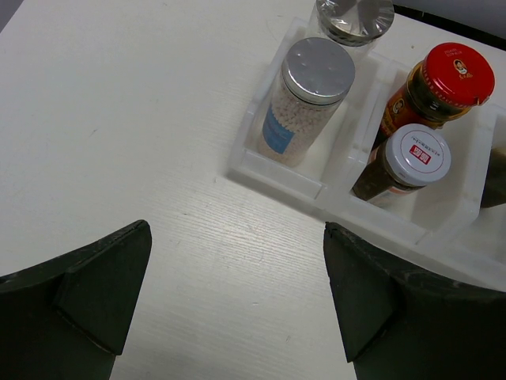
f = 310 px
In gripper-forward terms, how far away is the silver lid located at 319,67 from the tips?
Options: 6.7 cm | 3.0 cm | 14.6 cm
14.6 cm
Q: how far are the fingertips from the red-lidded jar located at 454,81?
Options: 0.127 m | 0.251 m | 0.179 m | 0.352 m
0.251 m
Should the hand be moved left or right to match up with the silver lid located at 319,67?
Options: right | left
right
